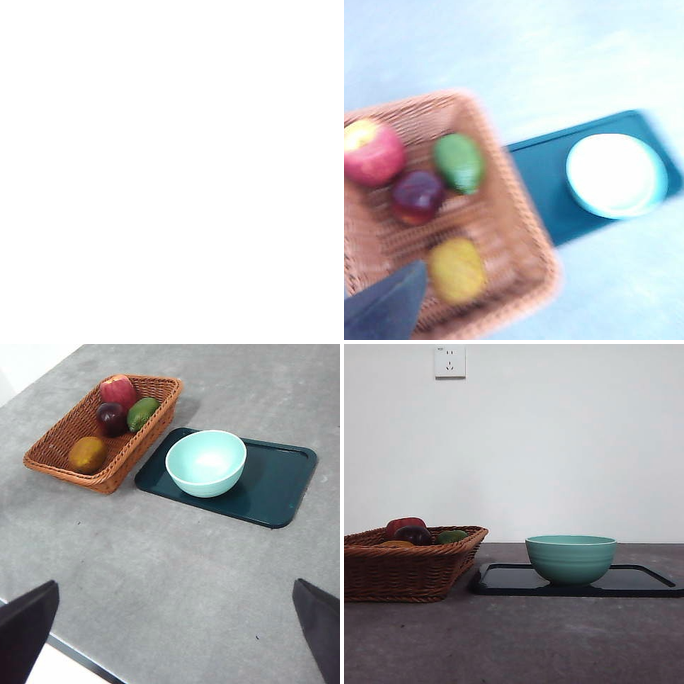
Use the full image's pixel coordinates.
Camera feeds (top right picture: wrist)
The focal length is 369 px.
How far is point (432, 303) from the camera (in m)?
0.410
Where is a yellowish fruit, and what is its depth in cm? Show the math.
Location: (457, 270)
Edge pixels: (445, 240), (468, 303)
Span in pixels = sqrt((468 - 445)**2 + (303 - 240)**2) = 67 px
Physical span ~ 6.9 cm
Distance from the camera = focal length * physical span / span in pixels = 369 * 6.9 / 67 = 38.0 cm
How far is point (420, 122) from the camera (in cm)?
47.8
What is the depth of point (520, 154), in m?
0.530
